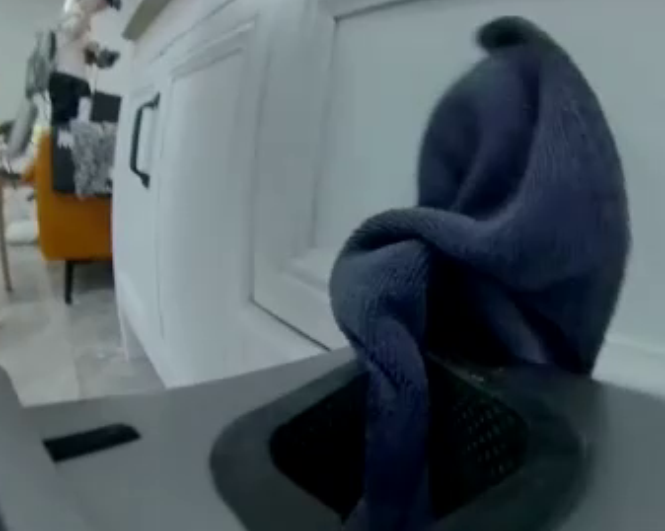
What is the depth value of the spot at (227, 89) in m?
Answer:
~0.209m
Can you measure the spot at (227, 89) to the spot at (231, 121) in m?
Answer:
~0.029m
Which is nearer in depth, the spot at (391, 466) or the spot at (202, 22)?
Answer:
the spot at (391, 466)
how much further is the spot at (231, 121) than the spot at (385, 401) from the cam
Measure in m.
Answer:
~0.112m
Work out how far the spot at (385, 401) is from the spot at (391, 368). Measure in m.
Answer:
~0.012m
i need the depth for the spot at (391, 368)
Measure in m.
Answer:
~0.095m
